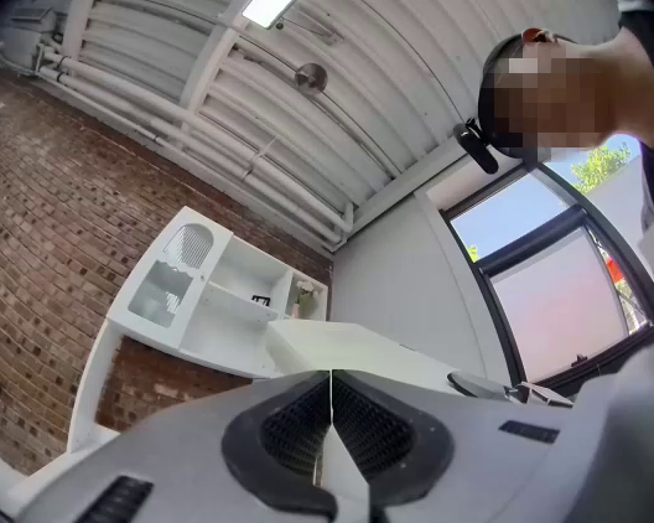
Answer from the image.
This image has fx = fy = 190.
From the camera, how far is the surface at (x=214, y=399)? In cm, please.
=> Approximately 6.1 cm.
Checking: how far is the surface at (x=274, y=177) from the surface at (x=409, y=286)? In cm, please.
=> 136.3 cm
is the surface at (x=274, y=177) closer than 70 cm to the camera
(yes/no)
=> no
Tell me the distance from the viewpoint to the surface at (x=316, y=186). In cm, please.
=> Roughly 194.9 cm from the viewpoint.
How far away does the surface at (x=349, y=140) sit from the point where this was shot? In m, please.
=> It's roughly 1.599 m from the lens.
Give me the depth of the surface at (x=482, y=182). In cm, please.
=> Roughly 136.2 cm.
